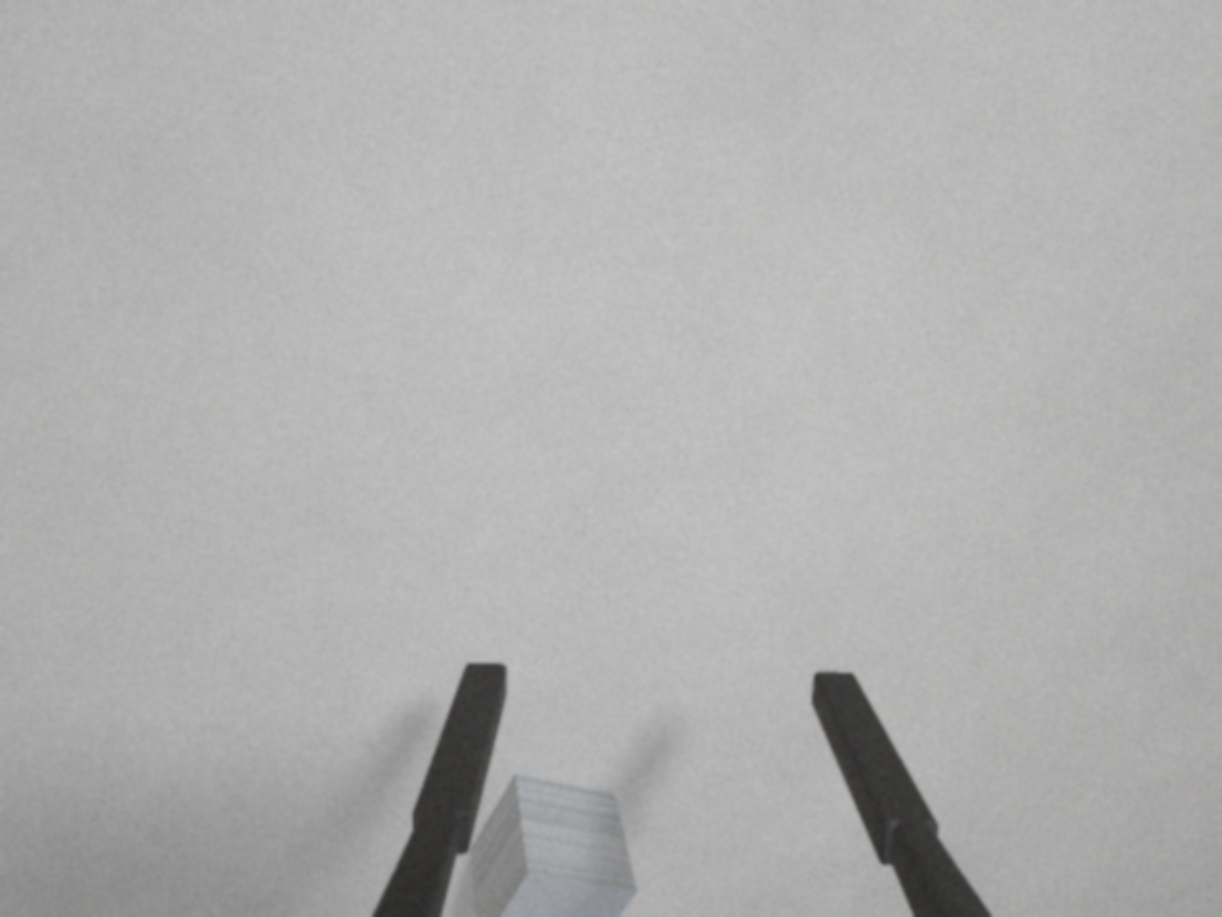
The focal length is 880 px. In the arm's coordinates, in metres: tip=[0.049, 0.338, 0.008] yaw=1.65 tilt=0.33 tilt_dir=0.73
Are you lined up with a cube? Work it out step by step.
Cube: pixel (552, 854)
Where the gripper would land: (610, 543)
Gap right in the picture ~ -0.017 m
Gap up in the picture ~ -0.073 m
Picture right, in the arm's axes = (cos(yaw), sin(yaw)) = (cos(1.65), sin(1.65)) = (-0.079, 0.997)
Picture up, in the arm's axes = (-sin(yaw), cos(yaw)) = (-0.997, -0.079)
Move = gap right * picture right + gap up * picture up = -0.017 * (-0.079, 0.997) + (-0.073) * (-0.997, -0.079) = (0.074, -0.011) m
Target = tip + move = (0.049, 0.338) + (0.074, -0.011) = (0.123, 0.327) m
Distance to move = sqrt(0.074**2 + (-0.011)**2) = 0.075 m
Lined up (within 0.02 m)? 0.075 >= 0.02, so no
